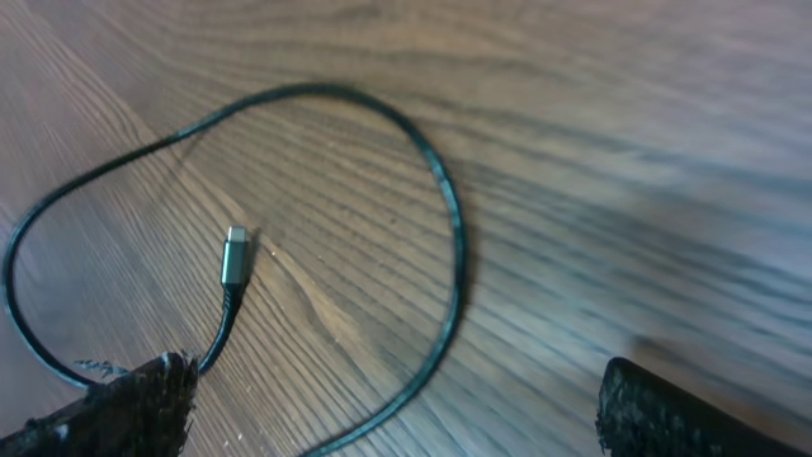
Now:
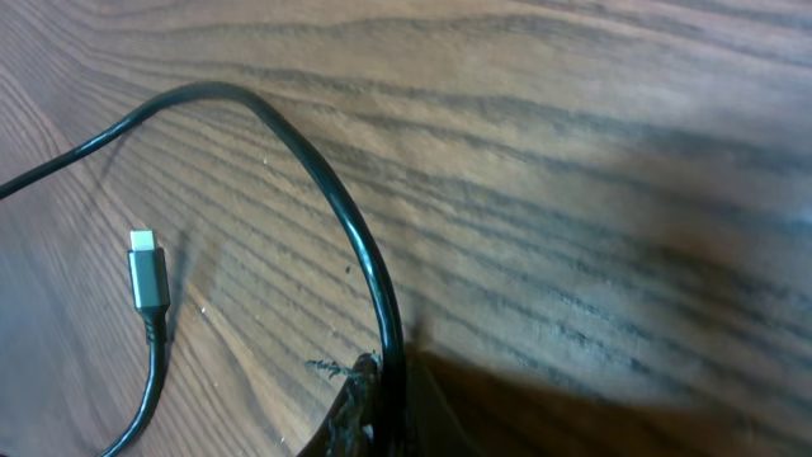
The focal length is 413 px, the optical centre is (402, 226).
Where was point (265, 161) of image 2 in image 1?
[331, 145]
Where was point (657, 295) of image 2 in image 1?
[590, 232]
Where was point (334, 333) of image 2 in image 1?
[380, 264]
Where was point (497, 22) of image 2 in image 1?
[504, 62]
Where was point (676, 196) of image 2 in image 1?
[603, 175]
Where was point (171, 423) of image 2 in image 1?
[243, 338]
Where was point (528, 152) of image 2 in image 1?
[519, 147]
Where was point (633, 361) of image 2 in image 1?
[574, 271]
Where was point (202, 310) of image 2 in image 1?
[272, 253]
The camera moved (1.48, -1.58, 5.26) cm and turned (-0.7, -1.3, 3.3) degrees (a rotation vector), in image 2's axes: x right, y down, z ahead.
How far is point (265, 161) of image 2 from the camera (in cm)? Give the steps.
In image 1: (331, 145)
Lens distortion: small
Corrected for the turn = (331, 145) rotated by (0.7, 1.3, -3.3) degrees = (336, 144)
Parallax in x = 336 - 265 = 71 px
Pixels from centre = 336 - 402 = -66 px
Depth = (focal length * move right - pixels from centre * move ahead) / parallax = (413 * 1.48 - (-66) * 5.26) / 71 = (611.24 - (-347.16)) / 71 = 958.4 / 71 = 13.5 cm
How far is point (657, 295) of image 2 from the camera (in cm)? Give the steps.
In image 1: (590, 232)
Lens distortion: small
Corrected for the turn = (590, 232) rotated by (0.7, 1.3, -3.3) degrees = (601, 216)
Parallax in y = 216 - 295 = -79 px
Pixels from centre = 216 - 226 = -10 px
Depth = (focal length * move down - pixels from centre * move ahead) / parallax = (413 * (-1.58) - (-10) * 5.26) / (-79) = (-652.54 - (-52.6)) / (-79) = -599.94 / (-79) = 7.6 cm
